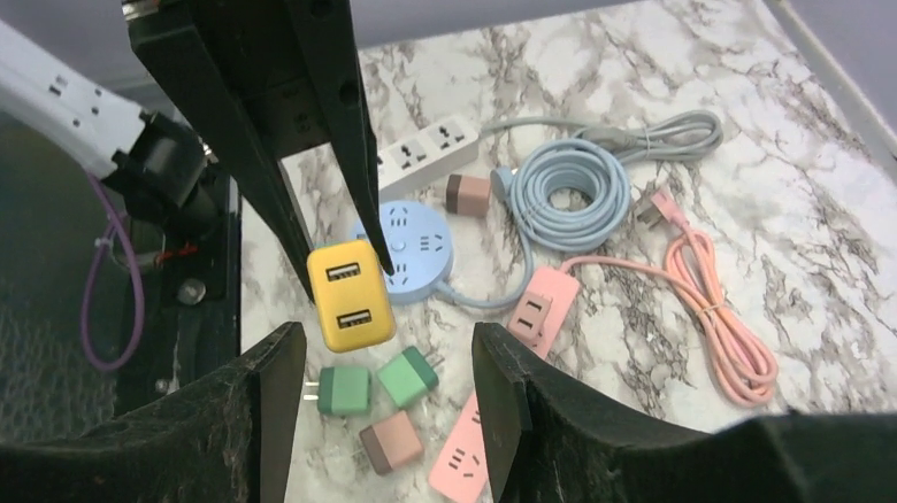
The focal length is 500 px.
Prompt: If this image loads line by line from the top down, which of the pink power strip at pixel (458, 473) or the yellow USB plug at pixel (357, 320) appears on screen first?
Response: the yellow USB plug

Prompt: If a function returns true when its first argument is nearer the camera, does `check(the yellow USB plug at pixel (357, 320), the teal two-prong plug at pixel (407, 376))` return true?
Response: yes

